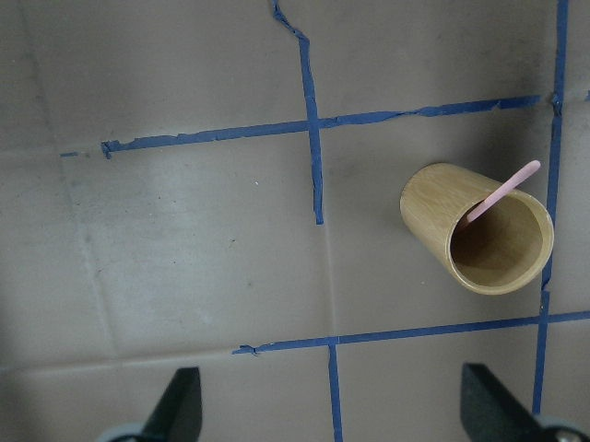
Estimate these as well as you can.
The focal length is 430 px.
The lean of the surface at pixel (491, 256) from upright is 1°.
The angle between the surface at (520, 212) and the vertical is 2°.
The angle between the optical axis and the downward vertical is 17°.
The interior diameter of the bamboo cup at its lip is 76 mm.
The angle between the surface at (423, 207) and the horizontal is 89°.
